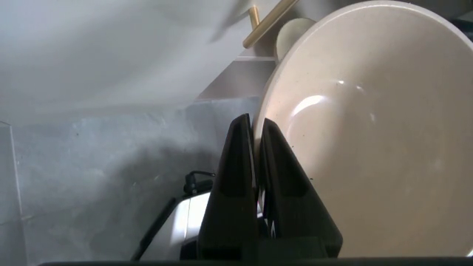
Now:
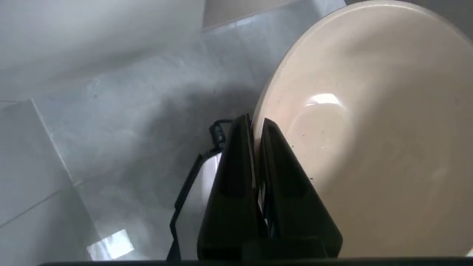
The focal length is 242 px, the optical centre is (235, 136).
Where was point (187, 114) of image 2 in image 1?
[158, 164]
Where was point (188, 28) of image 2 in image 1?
[185, 98]
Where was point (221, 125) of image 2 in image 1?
[195, 175]
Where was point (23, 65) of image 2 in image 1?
[62, 99]
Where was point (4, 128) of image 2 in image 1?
out of view
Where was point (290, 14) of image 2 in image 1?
[252, 102]
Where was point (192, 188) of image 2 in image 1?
[164, 226]
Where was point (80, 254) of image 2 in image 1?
out of view
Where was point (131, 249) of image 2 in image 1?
out of view
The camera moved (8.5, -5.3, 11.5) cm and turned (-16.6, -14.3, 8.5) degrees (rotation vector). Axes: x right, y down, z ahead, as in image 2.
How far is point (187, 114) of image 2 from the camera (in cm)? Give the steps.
In image 1: (158, 164)
Lens distortion: small
With the camera's turn undone = (158, 164) rotated by (16.6, 14.3, -8.5) degrees = (220, 100)
Shift in x = 220 - 187 = 33 px
Pixels from centre = 220 - 235 = -15 px
Depth = (focal length * move right - pixels from centre * move ahead) / shift = (242 * 8.5 - (-15) * 11.5) / 33 = (2057 - (-172.5)) / 33 = 2229.5 / 33 = 67.6 cm
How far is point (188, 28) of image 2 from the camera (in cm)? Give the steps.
In image 1: (185, 98)
Lens distortion: small
With the camera's turn undone = (185, 98) rotated by (16.6, 14.3, -8.5) degrees = (234, 26)
Shift in x = 234 - 188 = 46 px
Pixels from centre = 234 - 235 = -1 px
Depth = (focal length * move right - pixels from centre * move ahead) / shift = (242 * 8.5 - (-1) * 11.5) / 46 = (2057 - (-11.5)) / 46 = 2068.5 / 46 = 45.0 cm
